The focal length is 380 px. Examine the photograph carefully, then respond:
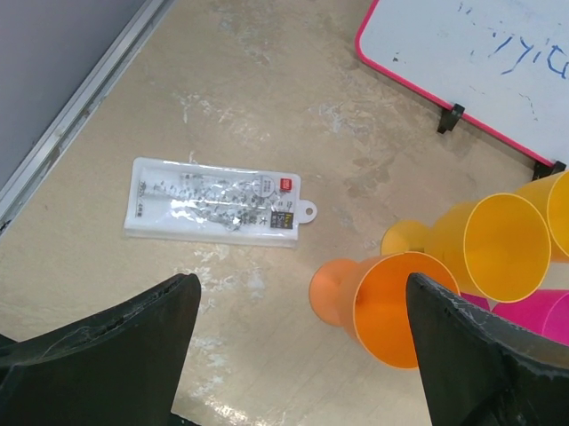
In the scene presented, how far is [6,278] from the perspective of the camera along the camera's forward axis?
0.379 metres

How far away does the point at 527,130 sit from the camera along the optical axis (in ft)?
1.420

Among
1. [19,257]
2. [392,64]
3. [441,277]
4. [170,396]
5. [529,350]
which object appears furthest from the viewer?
[392,64]

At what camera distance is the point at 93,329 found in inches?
3.61

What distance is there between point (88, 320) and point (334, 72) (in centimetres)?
42.1

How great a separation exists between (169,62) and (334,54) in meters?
0.190

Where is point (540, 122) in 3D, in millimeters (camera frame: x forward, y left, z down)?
(424, -305, -107)

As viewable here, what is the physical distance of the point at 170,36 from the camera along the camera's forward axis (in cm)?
43.1

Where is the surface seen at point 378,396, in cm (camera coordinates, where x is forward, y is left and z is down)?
(41.5, -10.5, 20.5)

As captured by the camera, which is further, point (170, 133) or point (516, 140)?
point (516, 140)

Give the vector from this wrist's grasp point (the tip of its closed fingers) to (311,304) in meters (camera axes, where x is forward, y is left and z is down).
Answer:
(0.268, -0.024, 0.074)

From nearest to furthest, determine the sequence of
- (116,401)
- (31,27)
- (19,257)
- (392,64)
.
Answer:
(116,401) < (31,27) < (19,257) < (392,64)

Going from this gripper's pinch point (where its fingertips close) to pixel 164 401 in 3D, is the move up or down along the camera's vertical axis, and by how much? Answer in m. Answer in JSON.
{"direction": "down", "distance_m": 0.031}

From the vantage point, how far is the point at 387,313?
1.134ft

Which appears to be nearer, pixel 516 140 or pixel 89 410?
pixel 89 410

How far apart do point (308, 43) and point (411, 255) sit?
0.994 ft

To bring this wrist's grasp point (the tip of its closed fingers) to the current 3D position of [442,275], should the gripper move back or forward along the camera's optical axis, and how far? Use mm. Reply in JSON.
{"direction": "forward", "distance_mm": 128}

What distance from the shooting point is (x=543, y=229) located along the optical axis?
28.7 centimetres

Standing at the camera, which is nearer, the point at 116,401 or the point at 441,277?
the point at 116,401

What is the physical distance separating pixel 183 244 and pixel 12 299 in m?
0.159

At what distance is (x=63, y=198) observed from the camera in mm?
395

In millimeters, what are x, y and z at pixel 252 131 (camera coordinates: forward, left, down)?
(431, 35, -90)

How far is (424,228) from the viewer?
0.445m

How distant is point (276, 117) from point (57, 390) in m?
0.393

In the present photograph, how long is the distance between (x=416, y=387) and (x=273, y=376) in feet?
0.546

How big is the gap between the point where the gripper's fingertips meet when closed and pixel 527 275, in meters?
0.242

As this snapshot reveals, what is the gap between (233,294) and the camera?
40.7cm
